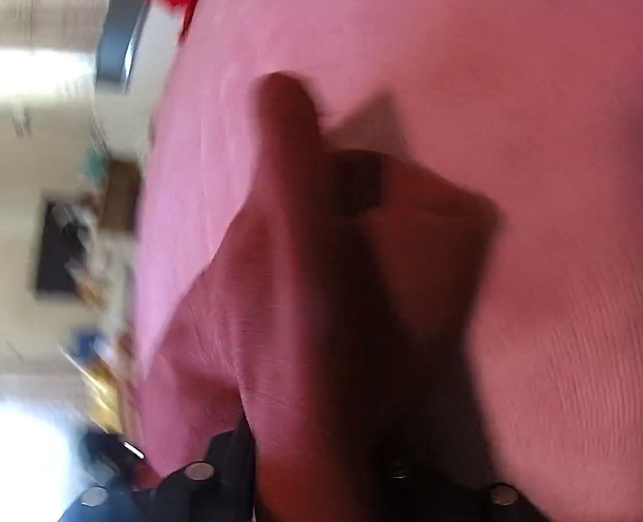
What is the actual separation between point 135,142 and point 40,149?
2.427 ft

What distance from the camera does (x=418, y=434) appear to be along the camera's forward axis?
0.082 m

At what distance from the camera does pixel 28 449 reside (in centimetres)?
139.7

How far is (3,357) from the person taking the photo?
1544 millimetres

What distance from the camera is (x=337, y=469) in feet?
0.221

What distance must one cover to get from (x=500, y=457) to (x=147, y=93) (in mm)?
2039

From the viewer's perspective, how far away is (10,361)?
1565 mm

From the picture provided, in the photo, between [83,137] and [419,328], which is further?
[83,137]

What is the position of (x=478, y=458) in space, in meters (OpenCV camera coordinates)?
(0.037, 0.044, 0.066)

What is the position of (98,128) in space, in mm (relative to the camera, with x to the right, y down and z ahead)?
(-1319, -868, 1737)

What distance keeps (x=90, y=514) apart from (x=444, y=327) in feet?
0.305

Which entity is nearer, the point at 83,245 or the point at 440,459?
the point at 440,459

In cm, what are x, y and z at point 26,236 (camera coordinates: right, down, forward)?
(-207.9, -27.3, 187.3)

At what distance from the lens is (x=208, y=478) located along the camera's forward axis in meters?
0.069

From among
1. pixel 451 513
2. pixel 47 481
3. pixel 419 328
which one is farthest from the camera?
pixel 47 481

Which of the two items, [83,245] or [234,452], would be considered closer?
[234,452]

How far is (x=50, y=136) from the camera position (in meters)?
1.677

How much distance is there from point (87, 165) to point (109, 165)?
6.86 inches

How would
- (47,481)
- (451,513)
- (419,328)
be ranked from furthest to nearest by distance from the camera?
(47,481) → (419,328) → (451,513)

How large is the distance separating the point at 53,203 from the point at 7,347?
1.057 metres

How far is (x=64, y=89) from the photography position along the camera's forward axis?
1.425 meters

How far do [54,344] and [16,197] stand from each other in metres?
1.180

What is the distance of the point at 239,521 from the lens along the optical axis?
0.197 ft
